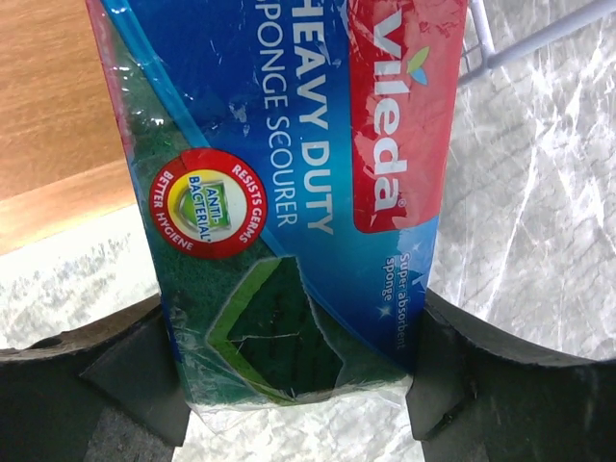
The depth of the point at <324, 115> is 7.4 centimeters.
Measured from the camera, the point at <25, 223> is 16.3 centimeters away.
The point at <329, 313> is at a depth of 9.1 centimeters.
